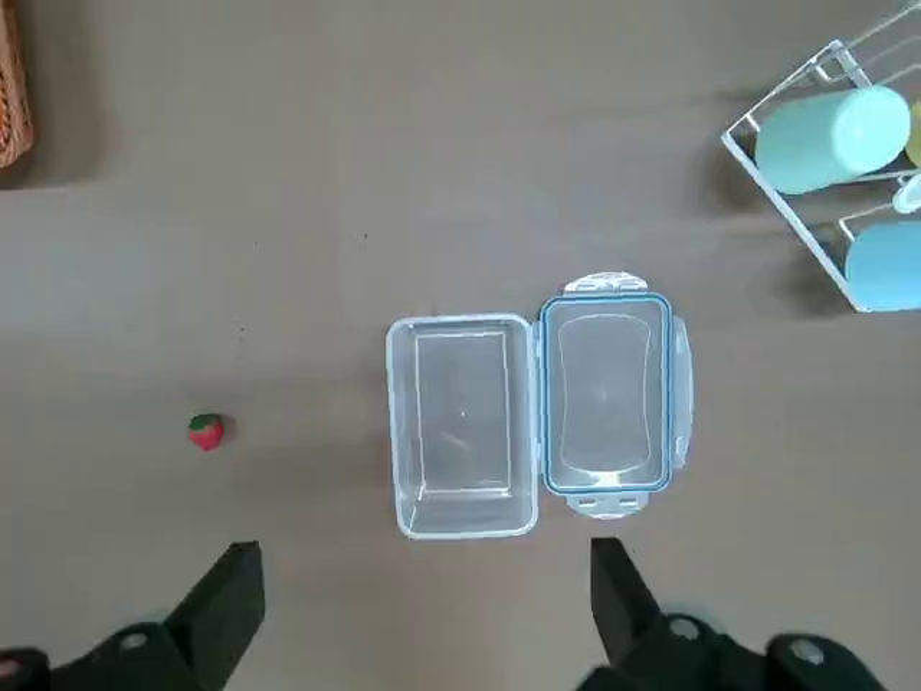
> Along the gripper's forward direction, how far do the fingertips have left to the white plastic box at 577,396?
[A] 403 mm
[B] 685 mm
[A] 403 mm
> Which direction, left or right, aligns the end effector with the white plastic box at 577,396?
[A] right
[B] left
[A] right
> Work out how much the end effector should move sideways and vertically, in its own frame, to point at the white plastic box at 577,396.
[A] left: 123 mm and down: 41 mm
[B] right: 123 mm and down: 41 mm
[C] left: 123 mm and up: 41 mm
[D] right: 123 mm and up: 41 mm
[B] right: 123 mm and down: 41 mm
